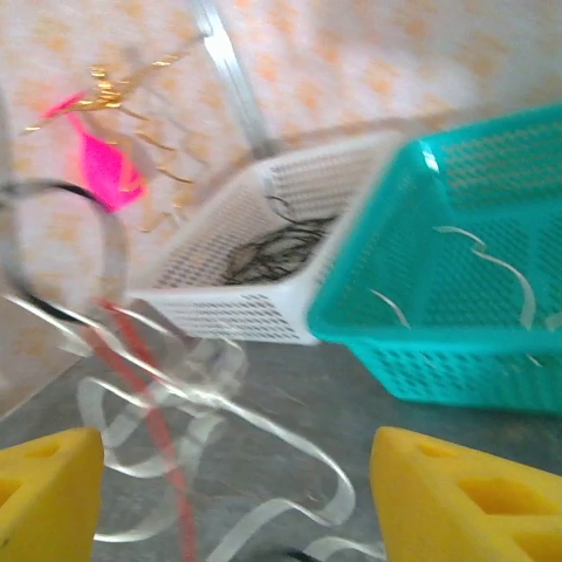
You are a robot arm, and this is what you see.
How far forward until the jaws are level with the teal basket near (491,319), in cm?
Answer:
Approximately 27.3cm.
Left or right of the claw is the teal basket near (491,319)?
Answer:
Right for the teal basket near (491,319).
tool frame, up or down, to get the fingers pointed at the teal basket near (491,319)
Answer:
Go down.
